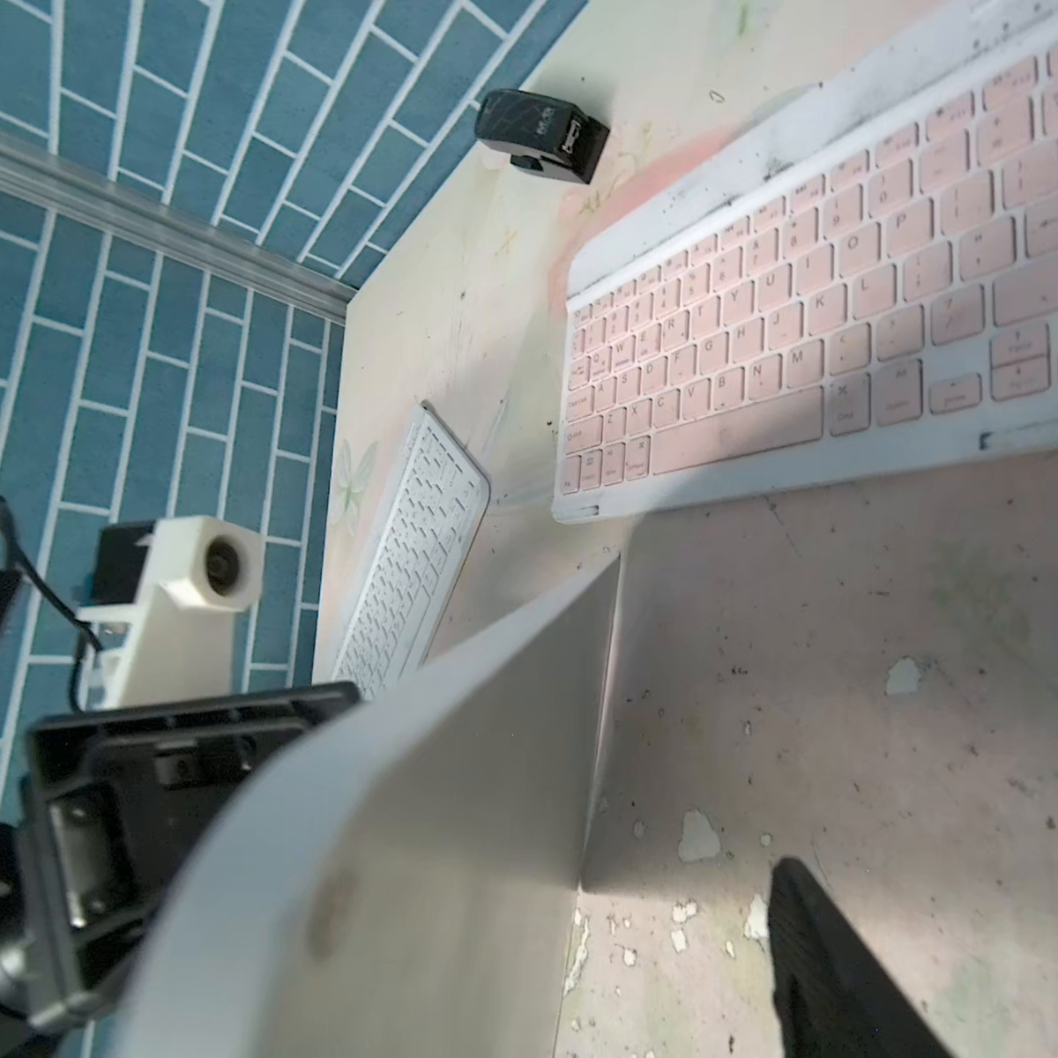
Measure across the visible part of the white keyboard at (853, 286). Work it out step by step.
Physical size ≈ 15.0 cm
Opposite edges: (822, 85), (883, 473)
Apparent size = sqrt((883 - 822)^2 + (473 - 85)^2) = 393 px
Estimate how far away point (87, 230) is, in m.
0.559
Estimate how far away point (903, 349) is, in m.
0.197
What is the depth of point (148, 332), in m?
0.577
